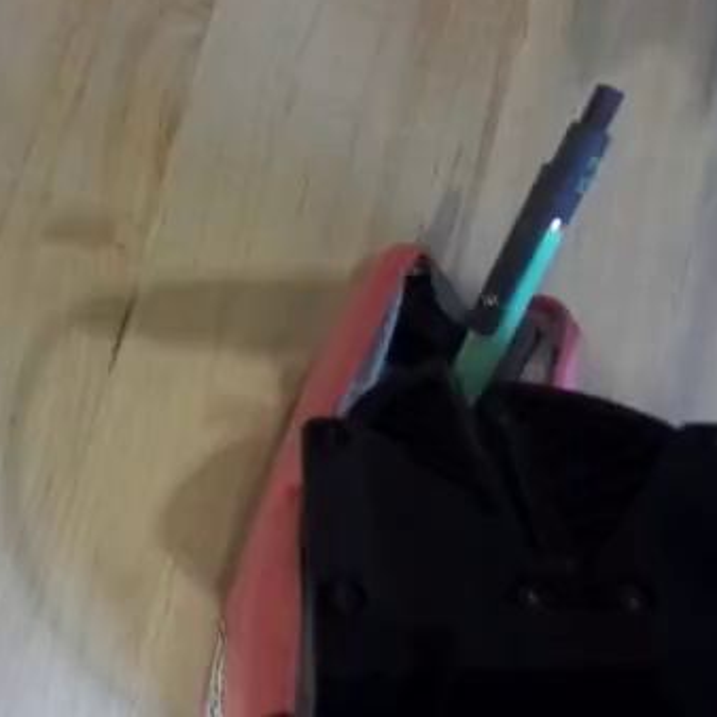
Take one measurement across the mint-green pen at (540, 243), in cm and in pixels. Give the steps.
Physical span ~ 1.3 cm
Opposite edges: (511, 229), (557, 252)
Apparent span = sqrt((557 - 511)**2 + (252 - 229)**2) = 51 px
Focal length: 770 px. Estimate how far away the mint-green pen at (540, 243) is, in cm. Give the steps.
Depth = focal length * physical span / apparent span = 770 * 1.3 / 51 = 19.6 cm
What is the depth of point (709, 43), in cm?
35.0
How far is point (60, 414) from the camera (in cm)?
32.8
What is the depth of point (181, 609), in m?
0.319
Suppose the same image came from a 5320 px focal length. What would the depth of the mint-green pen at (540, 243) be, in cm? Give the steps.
Depth = focal length * physical span / apparent span = 5320 * 1.3 / 51 = 135.6 cm
